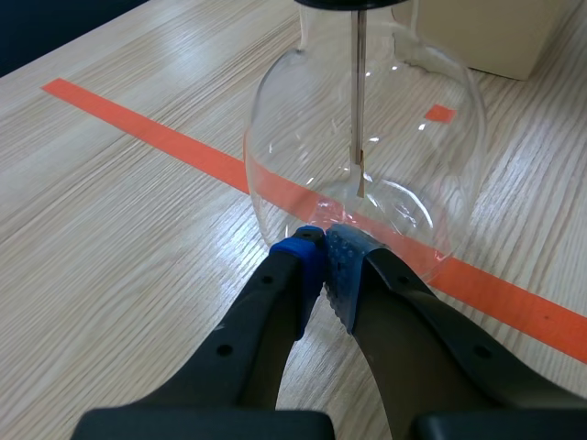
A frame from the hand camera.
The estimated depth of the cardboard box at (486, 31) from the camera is 24.2 centimetres.
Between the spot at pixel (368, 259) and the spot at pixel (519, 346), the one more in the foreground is the spot at pixel (368, 259).
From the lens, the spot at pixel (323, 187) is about 20.8 centimetres away.
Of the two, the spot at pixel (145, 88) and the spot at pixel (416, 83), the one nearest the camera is the spot at pixel (416, 83).
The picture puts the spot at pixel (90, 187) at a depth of 23.5 centimetres.
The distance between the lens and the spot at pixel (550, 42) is 27.0 centimetres.
